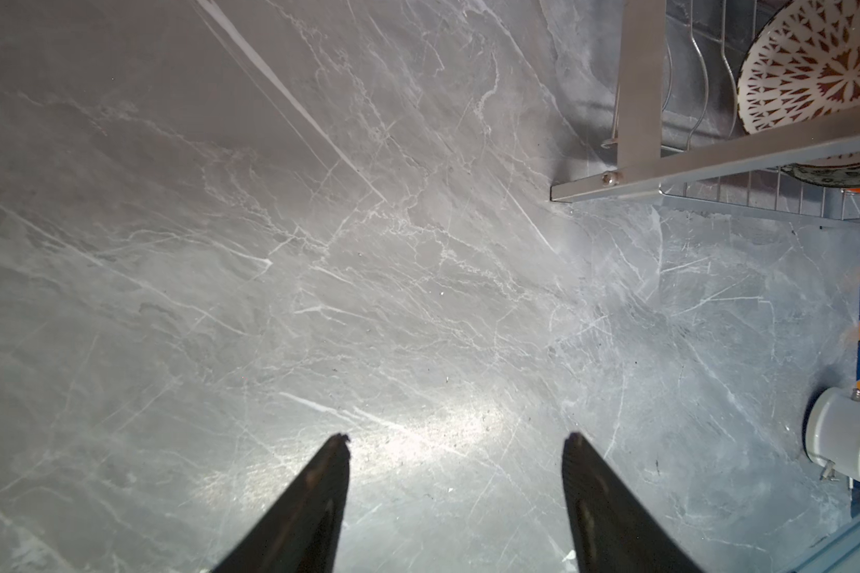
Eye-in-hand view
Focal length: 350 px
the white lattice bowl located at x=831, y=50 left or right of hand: Right.
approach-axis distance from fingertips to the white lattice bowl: 229 mm.
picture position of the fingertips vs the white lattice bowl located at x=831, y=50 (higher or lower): Lower.
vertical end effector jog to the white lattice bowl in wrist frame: 99 mm up.
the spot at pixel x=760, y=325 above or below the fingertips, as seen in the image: Above.
